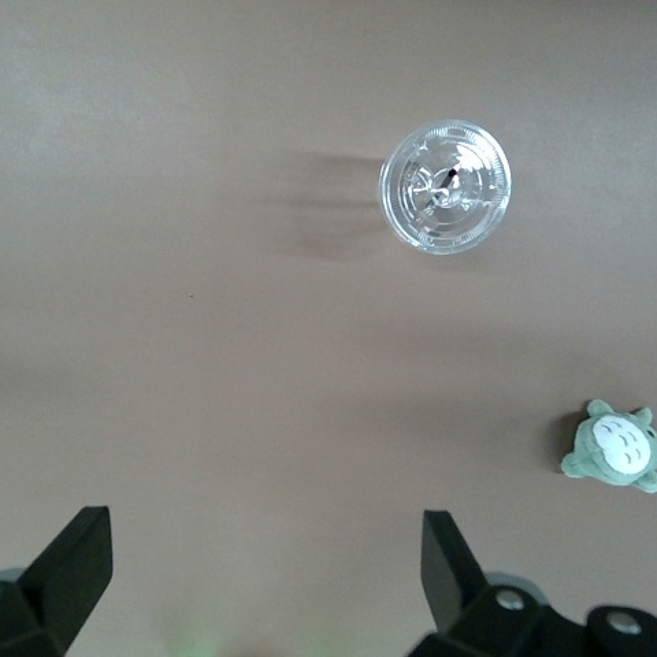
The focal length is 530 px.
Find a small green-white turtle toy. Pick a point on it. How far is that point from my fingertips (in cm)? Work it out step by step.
Where the fingertips would meet: at (272, 523), depth ≈ 16.4 cm
Small green-white turtle toy: at (619, 451), depth ≈ 55.1 cm
Ahead = object depth − fingertip depth = 55.1 − 16.4 = 38.7 cm
Right of the fingertips ≈ 33.8 cm
Down from the fingertips ≈ 6.7 cm
Straight-line distance = √(ahead² + right² + down²) = √(38.7² + 33.8² + 6.7²) = 51.8 cm
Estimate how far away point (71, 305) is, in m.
0.55
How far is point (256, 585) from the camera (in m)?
0.64
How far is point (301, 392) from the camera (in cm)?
58.4
